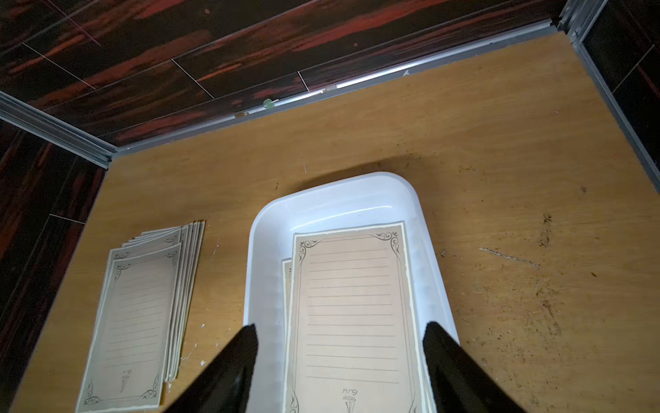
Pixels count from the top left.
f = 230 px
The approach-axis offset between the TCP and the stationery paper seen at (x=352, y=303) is 176 millimetres.
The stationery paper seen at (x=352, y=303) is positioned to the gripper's right.
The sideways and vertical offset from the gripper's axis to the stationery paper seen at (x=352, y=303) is 24 millimetres to the right and 179 millimetres down.
